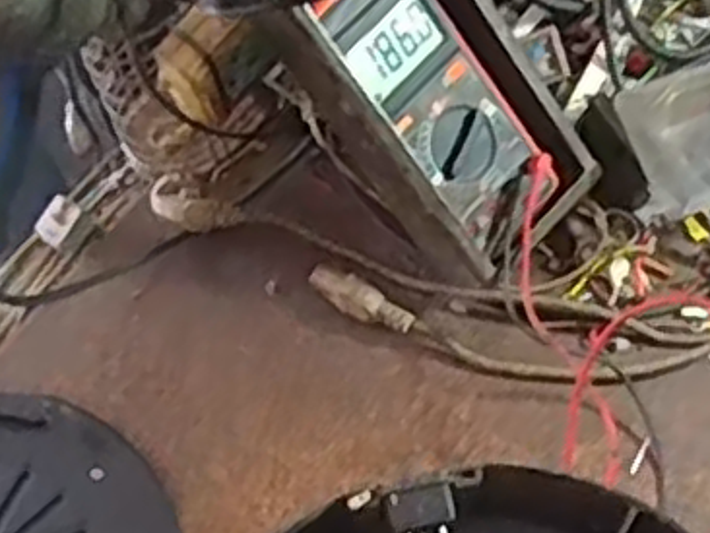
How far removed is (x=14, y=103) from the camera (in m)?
0.543

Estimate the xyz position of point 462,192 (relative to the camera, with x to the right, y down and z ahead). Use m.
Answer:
(0.061, -0.041, 0.647)

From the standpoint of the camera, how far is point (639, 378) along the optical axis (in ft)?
2.124

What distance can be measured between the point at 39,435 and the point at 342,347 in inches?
7.20

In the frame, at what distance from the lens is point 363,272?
2.256 feet

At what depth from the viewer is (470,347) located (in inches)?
26.32

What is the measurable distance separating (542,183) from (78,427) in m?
0.304

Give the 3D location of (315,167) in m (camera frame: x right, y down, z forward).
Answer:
(-0.025, -0.062, 0.723)

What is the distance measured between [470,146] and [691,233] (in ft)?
0.517

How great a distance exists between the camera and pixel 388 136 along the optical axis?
1.990ft

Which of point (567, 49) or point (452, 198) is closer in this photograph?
point (452, 198)

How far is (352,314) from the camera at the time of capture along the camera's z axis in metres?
0.668

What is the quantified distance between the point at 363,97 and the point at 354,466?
20.9 centimetres

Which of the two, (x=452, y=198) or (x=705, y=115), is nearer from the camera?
(x=452, y=198)

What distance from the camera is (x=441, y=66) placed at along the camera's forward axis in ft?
2.102

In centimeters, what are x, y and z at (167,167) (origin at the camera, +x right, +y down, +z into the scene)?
(-11.9, -6.2, 72.1)

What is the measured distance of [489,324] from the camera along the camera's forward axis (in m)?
0.674

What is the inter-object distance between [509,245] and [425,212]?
55 millimetres

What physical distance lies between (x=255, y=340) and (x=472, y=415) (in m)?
0.138

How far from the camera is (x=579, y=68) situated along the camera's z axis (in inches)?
28.55
